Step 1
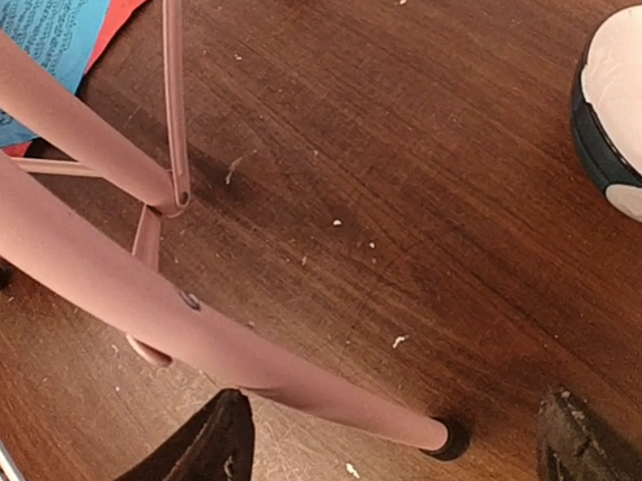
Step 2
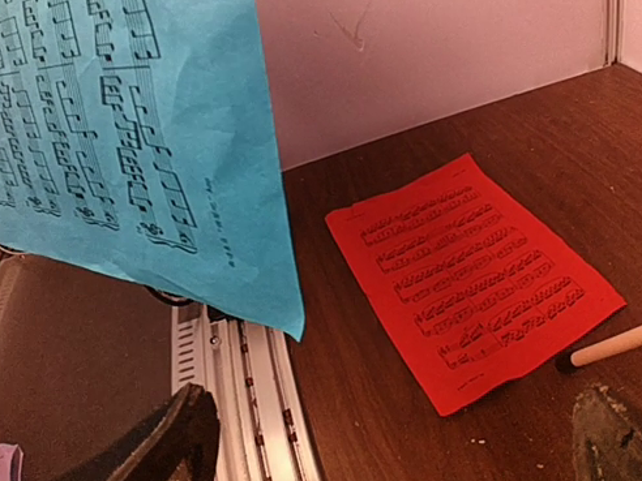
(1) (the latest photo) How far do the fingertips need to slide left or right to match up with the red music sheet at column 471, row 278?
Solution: right 8.3 centimeters
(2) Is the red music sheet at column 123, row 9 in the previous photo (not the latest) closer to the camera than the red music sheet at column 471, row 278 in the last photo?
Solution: yep
